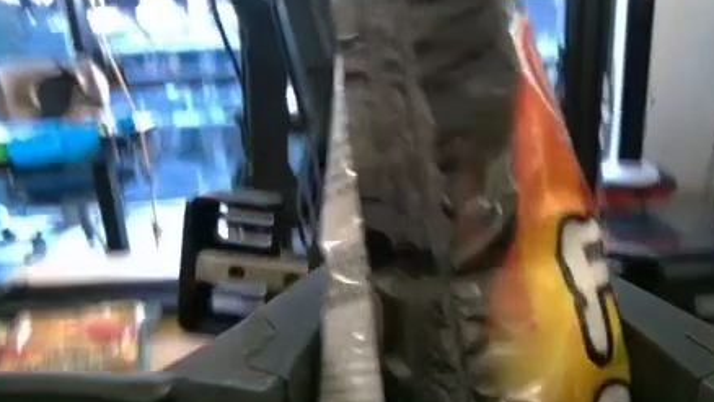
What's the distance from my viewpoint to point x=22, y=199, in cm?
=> 296
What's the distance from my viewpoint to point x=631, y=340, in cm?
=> 7
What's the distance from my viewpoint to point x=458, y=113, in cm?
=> 8
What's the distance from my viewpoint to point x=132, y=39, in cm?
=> 292
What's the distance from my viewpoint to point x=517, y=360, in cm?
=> 7
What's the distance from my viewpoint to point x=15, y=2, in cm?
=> 288
